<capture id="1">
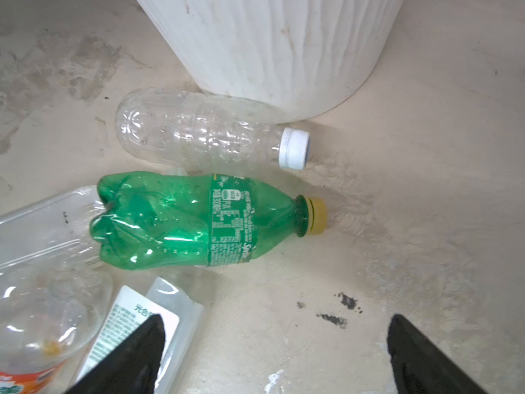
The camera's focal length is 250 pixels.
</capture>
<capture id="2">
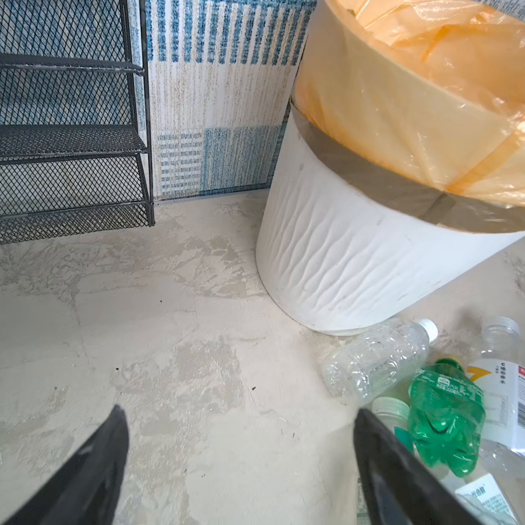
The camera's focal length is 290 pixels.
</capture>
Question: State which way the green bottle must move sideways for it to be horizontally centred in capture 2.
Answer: Left

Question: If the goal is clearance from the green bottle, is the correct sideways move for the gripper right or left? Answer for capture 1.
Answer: Right

